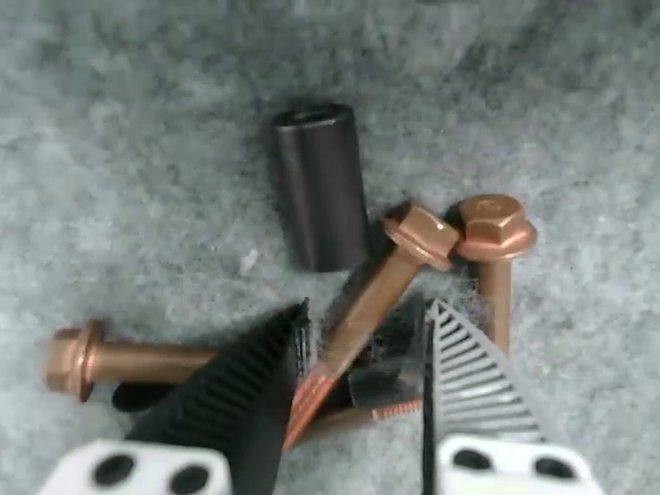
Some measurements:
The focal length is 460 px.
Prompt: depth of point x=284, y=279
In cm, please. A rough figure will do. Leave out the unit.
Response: 13

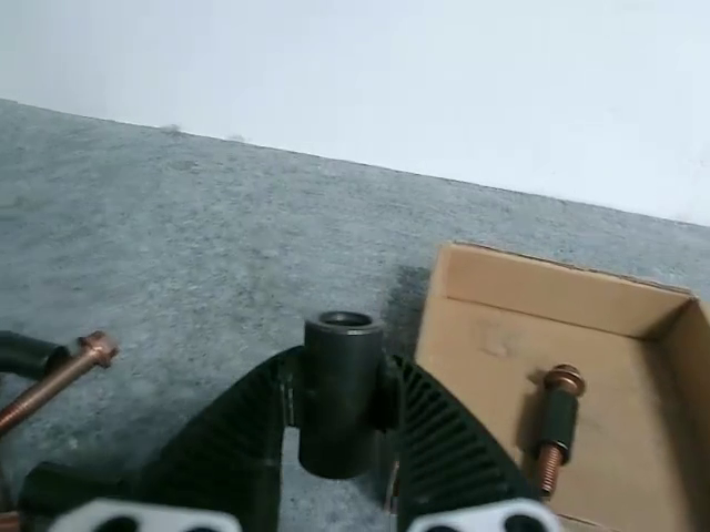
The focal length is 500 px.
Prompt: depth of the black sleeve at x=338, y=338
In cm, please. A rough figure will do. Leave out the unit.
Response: 11

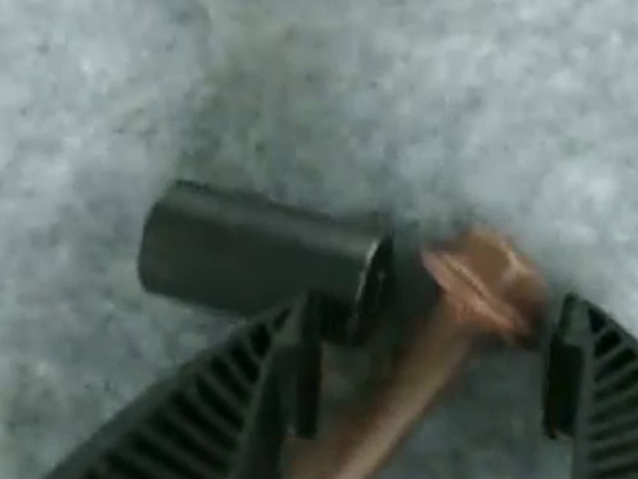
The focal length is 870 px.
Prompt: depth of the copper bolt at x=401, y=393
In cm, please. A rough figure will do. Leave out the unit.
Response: 12

